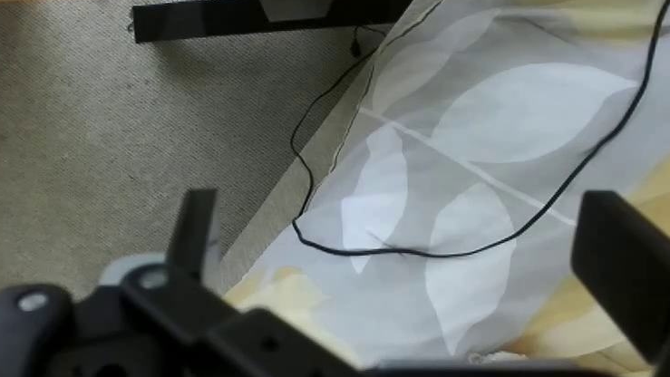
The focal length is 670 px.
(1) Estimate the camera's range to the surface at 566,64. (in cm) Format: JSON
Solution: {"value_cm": 68.7}
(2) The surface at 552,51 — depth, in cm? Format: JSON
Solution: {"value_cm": 68.8}
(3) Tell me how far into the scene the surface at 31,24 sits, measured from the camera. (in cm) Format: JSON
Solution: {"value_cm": 133.3}
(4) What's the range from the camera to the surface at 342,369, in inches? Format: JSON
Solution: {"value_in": 3.5}
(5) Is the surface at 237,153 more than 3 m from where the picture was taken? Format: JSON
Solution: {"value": false}
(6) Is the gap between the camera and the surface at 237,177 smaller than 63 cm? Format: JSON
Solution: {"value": false}
